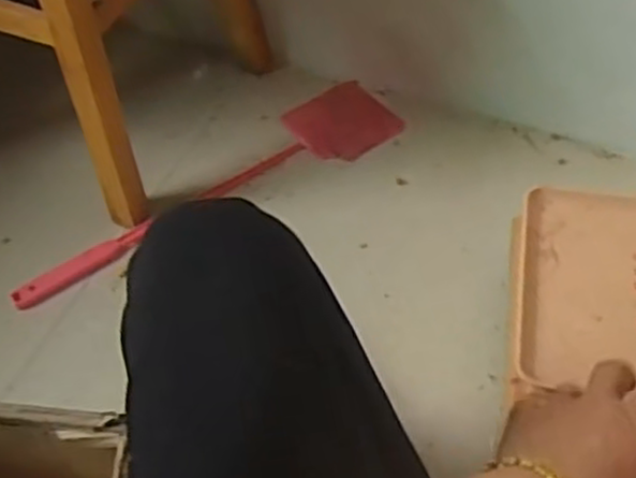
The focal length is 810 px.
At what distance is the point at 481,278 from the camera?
3.046ft

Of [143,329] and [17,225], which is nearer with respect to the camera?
[143,329]

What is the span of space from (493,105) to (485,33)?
4.04 inches

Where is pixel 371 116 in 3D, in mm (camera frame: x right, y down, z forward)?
(69, -159, 1063)

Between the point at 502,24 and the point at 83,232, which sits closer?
the point at 502,24

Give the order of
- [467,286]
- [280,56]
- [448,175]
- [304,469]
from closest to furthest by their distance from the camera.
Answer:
[304,469] < [467,286] < [448,175] < [280,56]

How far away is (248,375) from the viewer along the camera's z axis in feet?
1.307

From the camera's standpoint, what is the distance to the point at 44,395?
84.4 centimetres

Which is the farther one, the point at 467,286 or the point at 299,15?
the point at 299,15

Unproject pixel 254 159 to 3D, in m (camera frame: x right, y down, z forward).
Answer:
(-0.080, -0.100, 1.026)

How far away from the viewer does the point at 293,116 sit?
1076 mm

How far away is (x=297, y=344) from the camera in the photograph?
40.5 centimetres

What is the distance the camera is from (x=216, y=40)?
4.022ft

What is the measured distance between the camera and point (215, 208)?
41.5 cm

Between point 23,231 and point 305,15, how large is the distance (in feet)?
1.504

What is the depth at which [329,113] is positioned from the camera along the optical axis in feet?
3.515

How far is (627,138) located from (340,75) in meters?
0.376

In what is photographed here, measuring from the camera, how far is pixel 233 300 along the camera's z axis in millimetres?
405

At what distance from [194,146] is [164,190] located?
9.1cm

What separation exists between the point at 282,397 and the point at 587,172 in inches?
28.62

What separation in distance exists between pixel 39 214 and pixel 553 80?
669 mm

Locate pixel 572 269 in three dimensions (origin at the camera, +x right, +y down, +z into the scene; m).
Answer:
(0.240, 0.029, 0.778)

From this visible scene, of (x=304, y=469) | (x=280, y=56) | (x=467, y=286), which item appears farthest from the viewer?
(x=280, y=56)
